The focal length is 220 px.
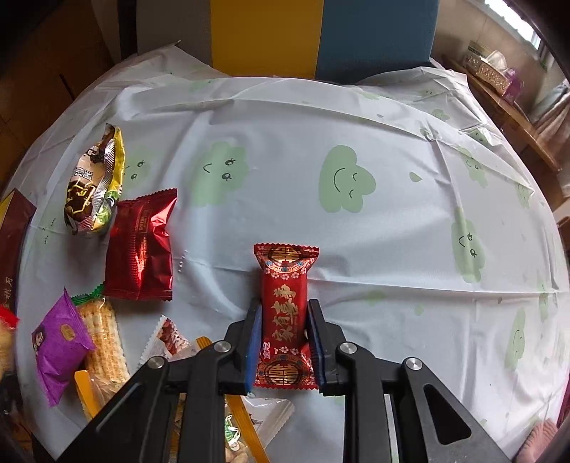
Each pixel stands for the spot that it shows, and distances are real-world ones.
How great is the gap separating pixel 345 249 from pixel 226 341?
0.091 meters

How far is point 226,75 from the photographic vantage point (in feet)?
1.776

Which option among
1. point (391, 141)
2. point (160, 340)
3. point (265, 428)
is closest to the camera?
point (265, 428)

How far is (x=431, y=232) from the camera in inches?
5.56

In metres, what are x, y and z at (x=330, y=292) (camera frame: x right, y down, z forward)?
(0.028, 0.026, 0.125)

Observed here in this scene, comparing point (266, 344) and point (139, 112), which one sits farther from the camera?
point (139, 112)

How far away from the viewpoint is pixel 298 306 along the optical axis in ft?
0.359

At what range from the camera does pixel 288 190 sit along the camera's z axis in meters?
0.151

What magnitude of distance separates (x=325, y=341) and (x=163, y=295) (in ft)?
0.307

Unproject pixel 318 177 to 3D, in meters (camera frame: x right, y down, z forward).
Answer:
(0.026, -0.053, 0.156)

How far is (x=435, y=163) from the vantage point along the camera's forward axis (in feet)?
0.552

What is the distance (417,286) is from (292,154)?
13.5 centimetres

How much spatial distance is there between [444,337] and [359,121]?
204 mm

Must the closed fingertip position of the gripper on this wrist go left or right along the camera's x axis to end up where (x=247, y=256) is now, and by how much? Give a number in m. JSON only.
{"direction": "left", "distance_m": 0.023}

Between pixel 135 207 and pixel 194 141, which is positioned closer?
pixel 135 207

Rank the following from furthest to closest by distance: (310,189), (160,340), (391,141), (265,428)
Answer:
(391,141)
(310,189)
(160,340)
(265,428)

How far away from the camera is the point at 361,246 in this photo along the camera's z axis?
0.136 m

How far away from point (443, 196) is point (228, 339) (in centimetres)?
20.0

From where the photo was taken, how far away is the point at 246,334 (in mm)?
87

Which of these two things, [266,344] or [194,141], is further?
[194,141]

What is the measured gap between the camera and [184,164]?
15.9cm

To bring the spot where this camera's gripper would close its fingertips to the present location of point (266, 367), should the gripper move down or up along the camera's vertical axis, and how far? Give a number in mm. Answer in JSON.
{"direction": "down", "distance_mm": 24}

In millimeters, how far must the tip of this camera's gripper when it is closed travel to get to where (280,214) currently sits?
61

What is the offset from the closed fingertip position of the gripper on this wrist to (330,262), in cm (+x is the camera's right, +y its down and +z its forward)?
(2.8, -2.8, 0.3)

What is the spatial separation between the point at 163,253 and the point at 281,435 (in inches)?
5.10

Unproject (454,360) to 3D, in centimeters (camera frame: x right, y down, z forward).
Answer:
(12.2, 8.0, 10.5)

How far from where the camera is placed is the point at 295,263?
0.118 metres
